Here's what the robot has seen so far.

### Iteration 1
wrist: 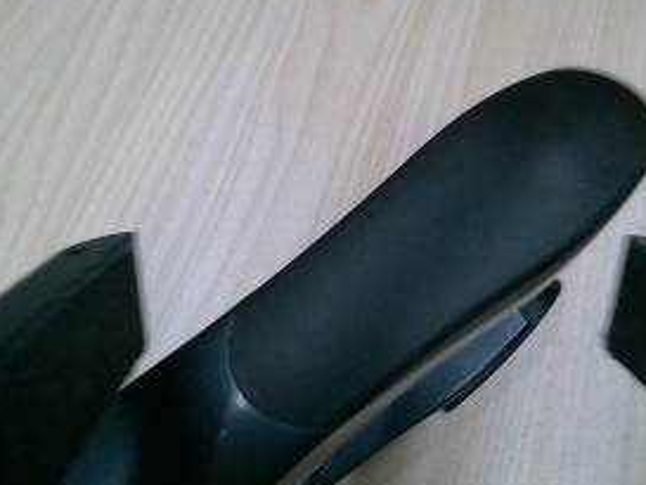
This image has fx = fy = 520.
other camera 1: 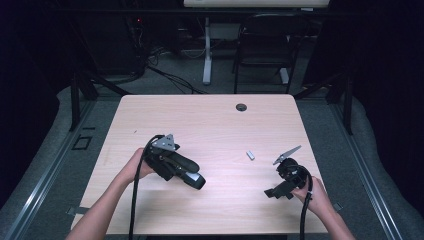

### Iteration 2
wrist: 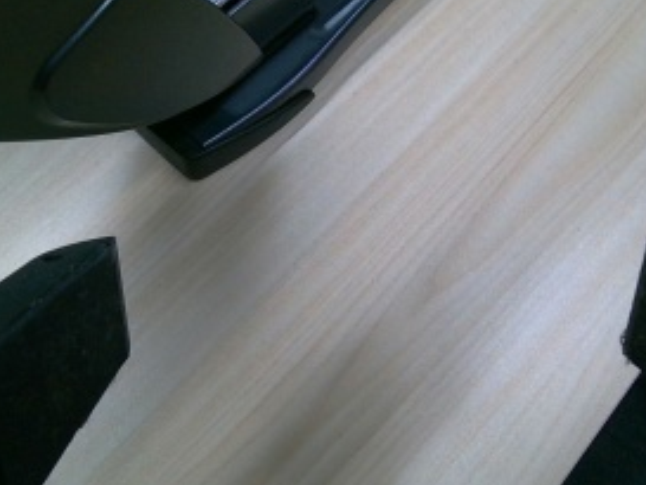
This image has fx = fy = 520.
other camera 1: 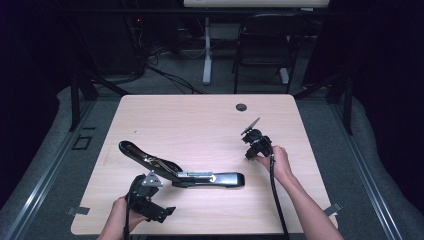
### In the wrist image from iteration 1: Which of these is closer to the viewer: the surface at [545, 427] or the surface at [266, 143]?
surface at [545, 427]

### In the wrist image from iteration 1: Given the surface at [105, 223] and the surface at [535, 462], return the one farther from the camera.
surface at [105, 223]

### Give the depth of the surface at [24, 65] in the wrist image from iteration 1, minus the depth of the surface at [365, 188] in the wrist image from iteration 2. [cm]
7.4

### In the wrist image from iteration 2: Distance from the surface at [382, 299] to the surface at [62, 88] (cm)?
10.7

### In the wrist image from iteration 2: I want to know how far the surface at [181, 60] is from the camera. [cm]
11.9

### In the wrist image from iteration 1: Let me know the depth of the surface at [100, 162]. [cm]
22.3

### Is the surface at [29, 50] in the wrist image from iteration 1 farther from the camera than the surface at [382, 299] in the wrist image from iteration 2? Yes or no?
Yes.

